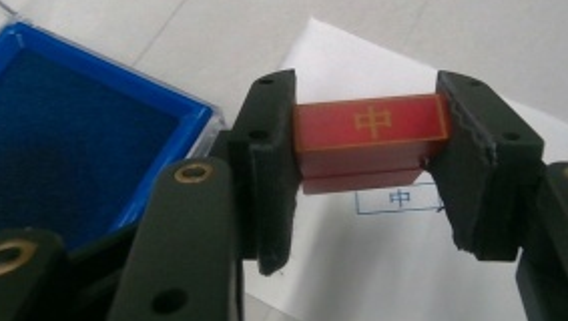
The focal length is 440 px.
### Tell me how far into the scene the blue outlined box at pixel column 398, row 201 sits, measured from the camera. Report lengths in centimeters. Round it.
Its depth is about 15cm.

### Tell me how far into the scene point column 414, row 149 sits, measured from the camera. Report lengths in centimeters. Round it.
Its depth is about 10cm.

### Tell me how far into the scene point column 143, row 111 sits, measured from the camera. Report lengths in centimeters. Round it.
Its depth is about 15cm.

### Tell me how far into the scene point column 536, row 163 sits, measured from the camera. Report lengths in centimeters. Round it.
Its depth is about 8cm.

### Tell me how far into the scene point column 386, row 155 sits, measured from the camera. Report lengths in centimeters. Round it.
Its depth is about 10cm.

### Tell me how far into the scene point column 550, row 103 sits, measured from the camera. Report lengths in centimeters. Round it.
Its depth is about 16cm.

